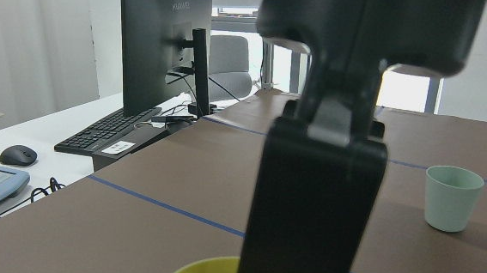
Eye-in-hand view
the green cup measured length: 4 inches
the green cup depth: 23 inches
